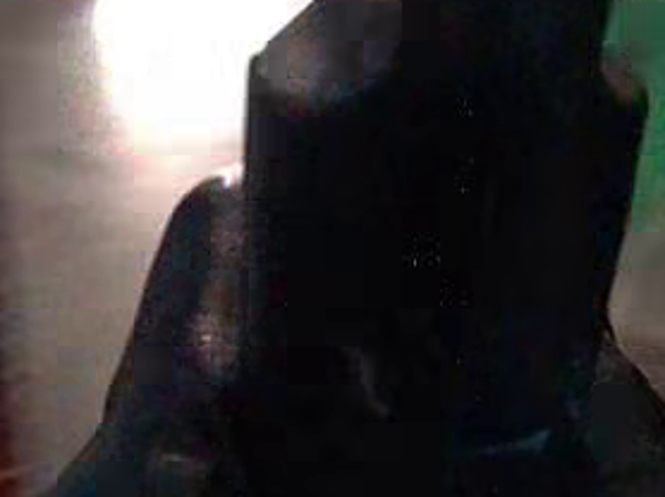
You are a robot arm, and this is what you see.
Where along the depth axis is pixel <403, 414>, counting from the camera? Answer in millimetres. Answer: About 62 mm.
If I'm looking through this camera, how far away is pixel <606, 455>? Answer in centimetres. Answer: About 6.7 cm.
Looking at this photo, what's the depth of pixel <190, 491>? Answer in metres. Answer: About 0.061 m.
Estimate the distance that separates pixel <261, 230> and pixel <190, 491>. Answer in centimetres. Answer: About 1.7 cm.
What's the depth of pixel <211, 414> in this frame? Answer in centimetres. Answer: About 6.7 cm.
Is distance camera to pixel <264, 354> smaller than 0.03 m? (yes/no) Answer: No.
